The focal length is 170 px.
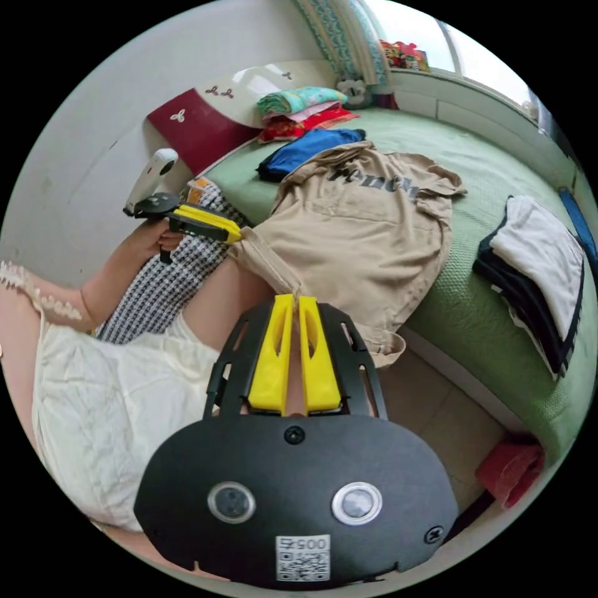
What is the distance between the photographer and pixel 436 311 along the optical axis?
0.299 m

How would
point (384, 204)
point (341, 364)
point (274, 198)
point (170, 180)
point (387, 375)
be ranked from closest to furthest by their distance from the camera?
1. point (341, 364)
2. point (384, 204)
3. point (274, 198)
4. point (387, 375)
5. point (170, 180)

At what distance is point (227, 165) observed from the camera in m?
0.841

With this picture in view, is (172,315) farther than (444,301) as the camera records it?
Yes

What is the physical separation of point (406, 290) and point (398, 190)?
0.315 m

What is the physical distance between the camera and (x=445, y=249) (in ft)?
0.904

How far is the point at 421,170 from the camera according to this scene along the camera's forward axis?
0.406 m

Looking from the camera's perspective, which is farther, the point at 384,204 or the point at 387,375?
the point at 387,375

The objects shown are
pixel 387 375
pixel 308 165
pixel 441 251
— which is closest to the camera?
pixel 441 251

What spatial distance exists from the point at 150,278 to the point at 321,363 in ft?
3.313

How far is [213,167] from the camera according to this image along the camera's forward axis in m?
0.889

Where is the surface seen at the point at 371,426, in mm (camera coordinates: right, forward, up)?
(23, 46, -40)

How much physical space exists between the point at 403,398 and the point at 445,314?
51.8cm

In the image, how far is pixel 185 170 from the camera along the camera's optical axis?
807 millimetres

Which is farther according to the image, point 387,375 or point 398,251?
point 387,375

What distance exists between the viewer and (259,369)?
71mm

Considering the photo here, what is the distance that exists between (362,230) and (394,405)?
69.3cm

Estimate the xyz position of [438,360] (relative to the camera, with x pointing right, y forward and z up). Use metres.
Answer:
(0.536, 0.536, -0.228)

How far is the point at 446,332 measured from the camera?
0.960 ft

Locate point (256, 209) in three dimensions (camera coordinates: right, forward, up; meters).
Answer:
(-0.173, 0.609, 0.358)

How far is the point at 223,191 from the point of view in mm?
729

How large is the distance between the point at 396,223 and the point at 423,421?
77.5cm

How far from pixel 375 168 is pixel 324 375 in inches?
25.50
